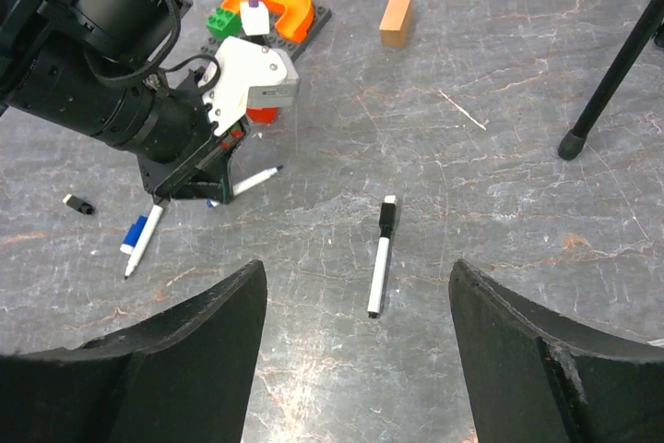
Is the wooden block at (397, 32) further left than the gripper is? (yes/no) no
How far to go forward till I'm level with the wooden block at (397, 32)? Estimated 35.2 cm.
